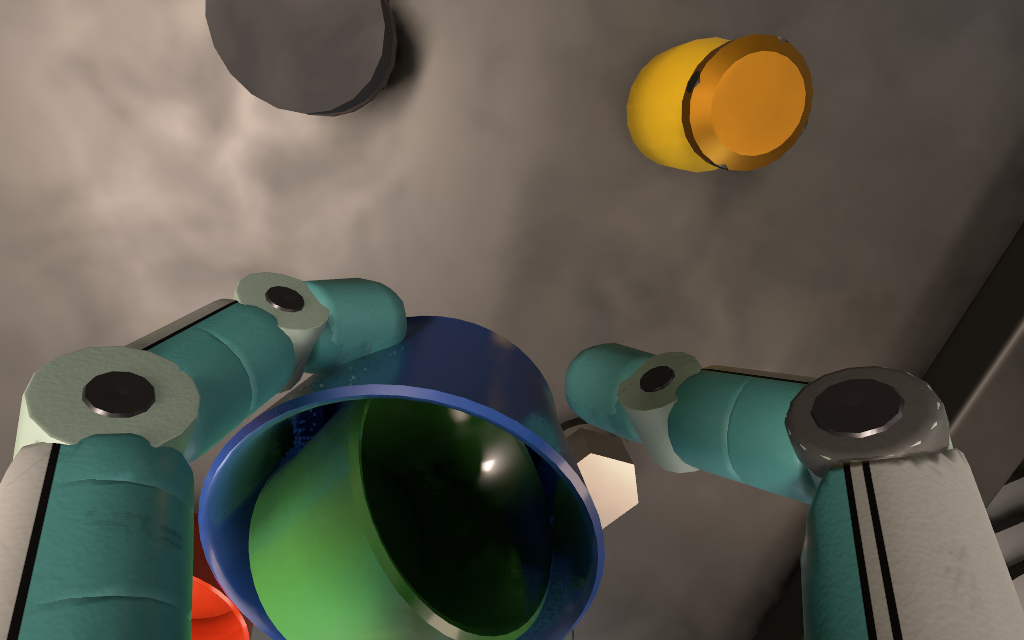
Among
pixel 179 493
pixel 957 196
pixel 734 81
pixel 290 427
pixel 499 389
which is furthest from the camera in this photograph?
pixel 957 196

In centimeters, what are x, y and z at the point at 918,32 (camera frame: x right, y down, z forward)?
(19.9, -14.0, 26.8)

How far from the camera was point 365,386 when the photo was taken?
0.092 metres

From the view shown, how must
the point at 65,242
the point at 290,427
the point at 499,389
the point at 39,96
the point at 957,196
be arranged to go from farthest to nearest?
the point at 957,196 > the point at 65,242 > the point at 39,96 > the point at 290,427 > the point at 499,389

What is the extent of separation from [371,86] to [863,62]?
9.35 inches

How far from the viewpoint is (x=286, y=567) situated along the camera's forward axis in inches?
4.04

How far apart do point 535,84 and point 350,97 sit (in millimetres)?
89

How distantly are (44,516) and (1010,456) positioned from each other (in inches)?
17.09

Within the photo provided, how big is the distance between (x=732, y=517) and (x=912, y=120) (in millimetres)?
253

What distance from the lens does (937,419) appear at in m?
0.065

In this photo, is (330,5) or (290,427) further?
(330,5)

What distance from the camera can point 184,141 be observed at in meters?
0.254

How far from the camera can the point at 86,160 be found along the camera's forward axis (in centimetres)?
25.3

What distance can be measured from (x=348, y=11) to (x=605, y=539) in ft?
1.065

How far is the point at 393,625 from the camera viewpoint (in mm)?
93

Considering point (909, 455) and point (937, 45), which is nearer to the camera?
point (909, 455)

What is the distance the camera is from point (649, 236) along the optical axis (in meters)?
0.291

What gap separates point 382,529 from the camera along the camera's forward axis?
0.137m

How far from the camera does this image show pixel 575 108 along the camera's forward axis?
10.44 inches

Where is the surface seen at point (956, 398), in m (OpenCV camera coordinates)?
(0.253, 0.045, 0.312)

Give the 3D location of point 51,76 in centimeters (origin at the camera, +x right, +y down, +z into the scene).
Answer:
(-20.1, -10.7, 24.0)

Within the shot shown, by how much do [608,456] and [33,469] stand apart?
0.268m

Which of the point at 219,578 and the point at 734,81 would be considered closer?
the point at 219,578
